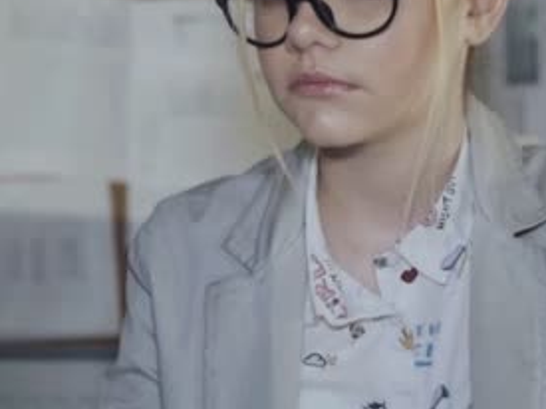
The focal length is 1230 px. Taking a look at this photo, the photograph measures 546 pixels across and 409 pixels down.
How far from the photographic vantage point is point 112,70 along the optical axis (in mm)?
2024

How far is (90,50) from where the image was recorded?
6.62ft

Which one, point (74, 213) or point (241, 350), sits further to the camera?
point (74, 213)

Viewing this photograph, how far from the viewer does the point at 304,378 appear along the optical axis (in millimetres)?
1168

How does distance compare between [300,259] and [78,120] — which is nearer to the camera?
[300,259]

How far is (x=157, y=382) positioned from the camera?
1.20 metres

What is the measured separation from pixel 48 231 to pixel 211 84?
14.5 inches

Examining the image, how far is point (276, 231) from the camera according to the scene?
3.97ft

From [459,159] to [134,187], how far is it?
0.92 meters

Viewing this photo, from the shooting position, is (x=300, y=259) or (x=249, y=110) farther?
(x=249, y=110)

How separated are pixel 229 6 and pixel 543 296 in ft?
1.28

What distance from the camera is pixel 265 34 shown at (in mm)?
1088

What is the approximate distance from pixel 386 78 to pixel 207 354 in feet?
1.06

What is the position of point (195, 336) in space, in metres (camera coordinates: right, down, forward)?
(-0.08, 0.13, 1.19)

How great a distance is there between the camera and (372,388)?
114 cm

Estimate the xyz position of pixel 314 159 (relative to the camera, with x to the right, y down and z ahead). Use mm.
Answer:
(42, -45, 1258)

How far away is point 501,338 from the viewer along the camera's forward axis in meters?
1.11

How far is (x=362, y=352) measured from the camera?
1.16m

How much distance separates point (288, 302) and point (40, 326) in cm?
99

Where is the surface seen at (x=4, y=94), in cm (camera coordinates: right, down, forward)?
(-44, -18, 201)

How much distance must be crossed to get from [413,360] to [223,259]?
0.22m
